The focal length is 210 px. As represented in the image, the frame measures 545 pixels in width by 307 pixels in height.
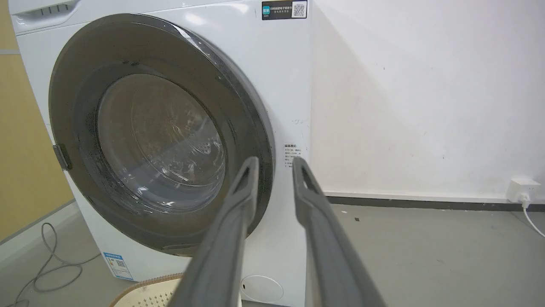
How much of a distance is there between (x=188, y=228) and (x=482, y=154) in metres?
1.097

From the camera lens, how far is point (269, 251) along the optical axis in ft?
1.589

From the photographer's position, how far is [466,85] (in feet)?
2.385

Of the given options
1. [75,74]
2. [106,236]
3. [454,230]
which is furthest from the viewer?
[454,230]

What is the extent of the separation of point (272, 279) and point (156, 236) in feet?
0.988

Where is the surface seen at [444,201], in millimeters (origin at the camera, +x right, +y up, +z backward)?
(762, -214, -892)

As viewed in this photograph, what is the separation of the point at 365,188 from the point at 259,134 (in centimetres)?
78.0

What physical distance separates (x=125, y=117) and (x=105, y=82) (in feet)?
0.296

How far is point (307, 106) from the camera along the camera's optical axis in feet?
1.136

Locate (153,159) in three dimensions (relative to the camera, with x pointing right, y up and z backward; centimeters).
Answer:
(-28.5, -1.8, -50.6)

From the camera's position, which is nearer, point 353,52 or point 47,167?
point 353,52

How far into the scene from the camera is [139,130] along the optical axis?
1.565 feet

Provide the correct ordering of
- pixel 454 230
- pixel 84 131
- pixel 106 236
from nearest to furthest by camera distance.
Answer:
pixel 84 131 < pixel 106 236 < pixel 454 230

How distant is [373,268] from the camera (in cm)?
67.2

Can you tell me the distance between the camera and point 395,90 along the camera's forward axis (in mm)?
776

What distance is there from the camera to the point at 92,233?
0.580 m

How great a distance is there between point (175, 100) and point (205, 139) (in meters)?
0.096

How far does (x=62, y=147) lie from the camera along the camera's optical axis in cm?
44.0

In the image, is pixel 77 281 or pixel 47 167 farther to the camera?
pixel 47 167

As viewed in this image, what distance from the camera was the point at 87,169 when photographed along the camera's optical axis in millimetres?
463

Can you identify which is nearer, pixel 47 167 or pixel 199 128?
pixel 199 128

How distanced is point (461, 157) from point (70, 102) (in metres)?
1.253

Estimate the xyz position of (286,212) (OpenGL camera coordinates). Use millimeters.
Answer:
(33, -124, -434)
